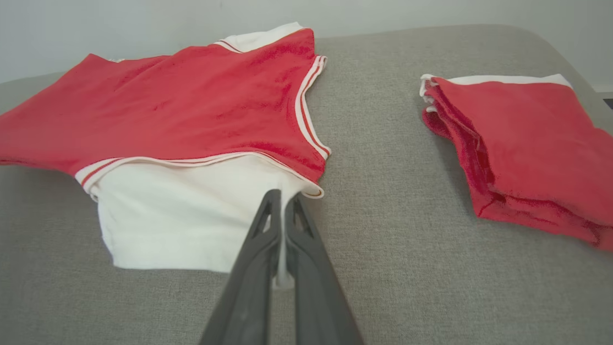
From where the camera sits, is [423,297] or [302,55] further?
[302,55]

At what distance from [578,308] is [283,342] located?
20.8 centimetres

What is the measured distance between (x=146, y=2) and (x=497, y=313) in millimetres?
699

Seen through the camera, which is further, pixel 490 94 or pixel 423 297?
pixel 490 94

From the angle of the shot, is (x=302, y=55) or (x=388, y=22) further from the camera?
(x=388, y=22)

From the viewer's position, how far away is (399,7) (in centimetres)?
52.9

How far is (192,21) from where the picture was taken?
542 millimetres

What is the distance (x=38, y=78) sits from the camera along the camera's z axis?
0.425 metres

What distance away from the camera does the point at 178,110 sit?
0.298 metres

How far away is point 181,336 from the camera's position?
18.9 centimetres

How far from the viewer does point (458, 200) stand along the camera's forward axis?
0.227 metres

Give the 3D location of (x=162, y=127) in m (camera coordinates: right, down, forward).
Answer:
(-0.151, -0.048, 0.276)

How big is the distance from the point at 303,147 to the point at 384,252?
0.117 metres

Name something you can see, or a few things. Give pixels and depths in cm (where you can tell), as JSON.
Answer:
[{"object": "white sleeve", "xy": [182, 219]}, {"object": "garment", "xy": [182, 108], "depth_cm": 30.0}]

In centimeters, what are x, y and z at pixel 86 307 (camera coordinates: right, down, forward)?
(-18.4, 11.3, 20.4)

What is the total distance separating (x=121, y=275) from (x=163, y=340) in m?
0.067

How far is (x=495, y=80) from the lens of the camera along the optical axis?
26.9cm

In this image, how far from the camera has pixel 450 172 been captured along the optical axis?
0.242m
